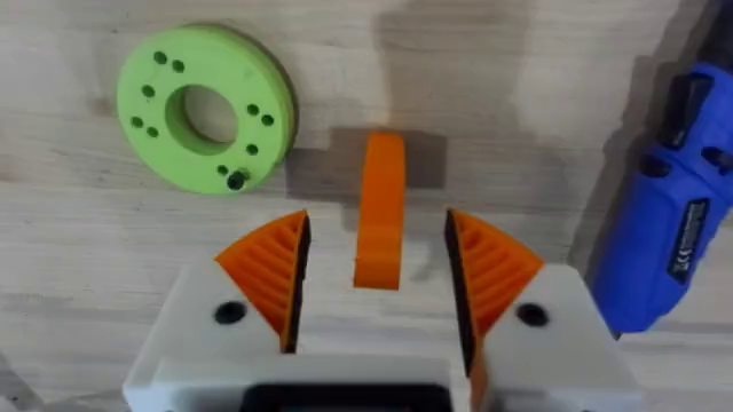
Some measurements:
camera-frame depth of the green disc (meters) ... 0.200
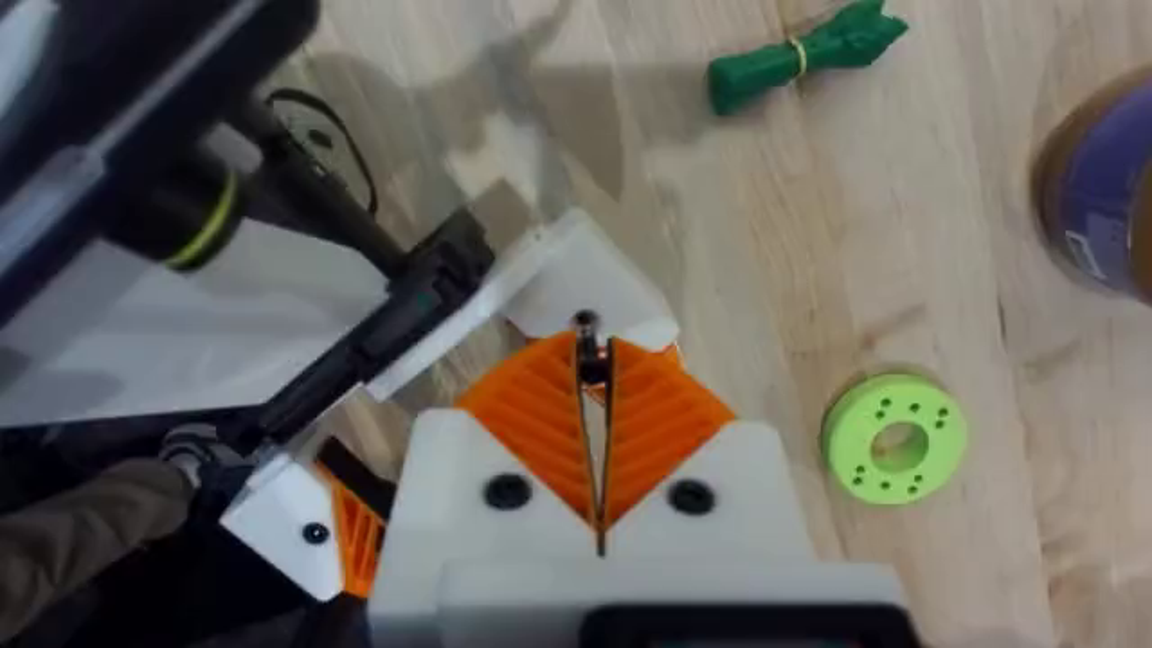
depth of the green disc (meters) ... 0.437
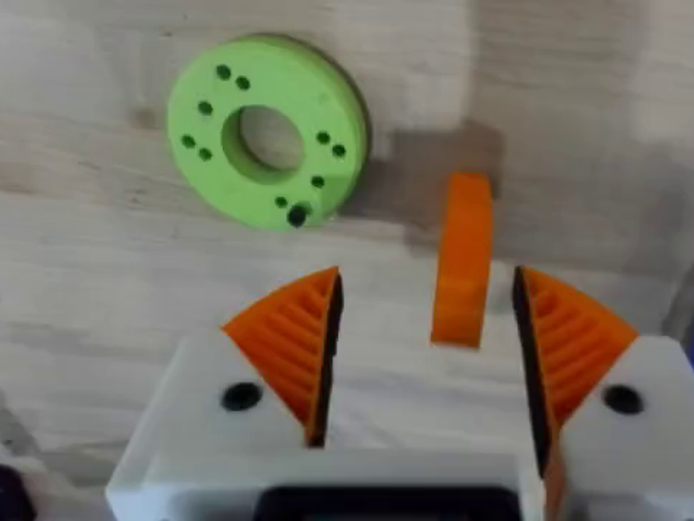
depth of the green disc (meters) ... 0.220
